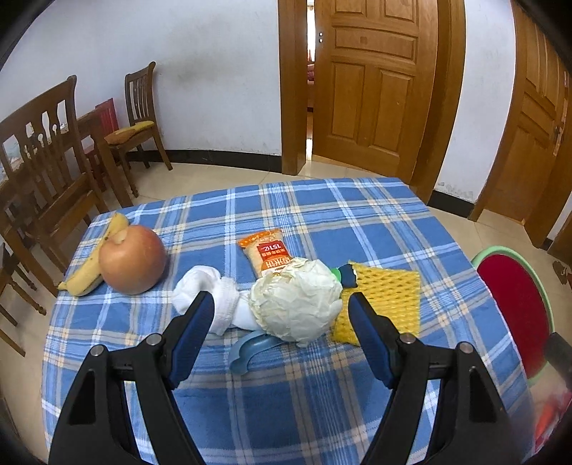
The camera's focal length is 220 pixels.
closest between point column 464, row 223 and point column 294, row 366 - point column 294, row 366
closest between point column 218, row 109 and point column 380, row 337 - point column 380, row 337
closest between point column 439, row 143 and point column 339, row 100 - point column 439, row 143
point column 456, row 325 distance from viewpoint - 6 in
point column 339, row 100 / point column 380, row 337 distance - 61 in
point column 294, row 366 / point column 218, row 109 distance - 59 in
